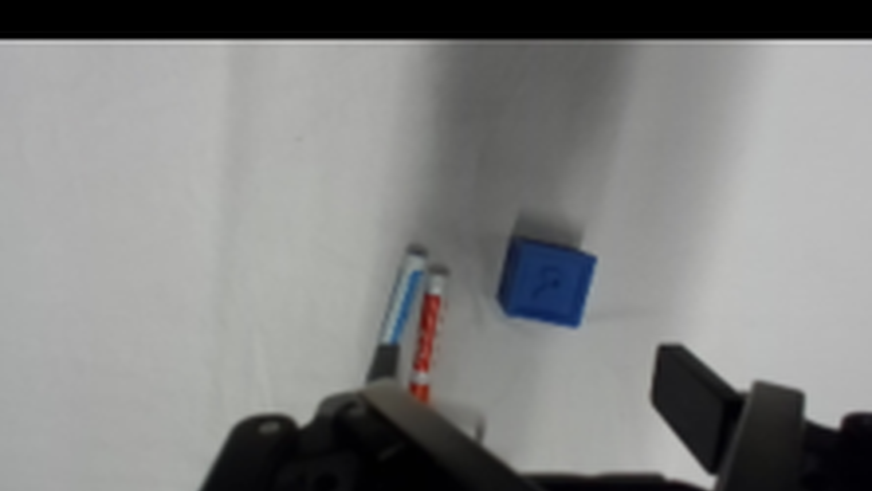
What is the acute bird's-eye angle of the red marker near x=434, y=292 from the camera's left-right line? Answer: 82°
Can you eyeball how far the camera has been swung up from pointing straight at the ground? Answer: 5°
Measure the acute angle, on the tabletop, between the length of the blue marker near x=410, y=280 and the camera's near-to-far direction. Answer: 24°
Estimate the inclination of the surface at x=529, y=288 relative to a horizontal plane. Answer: 3°
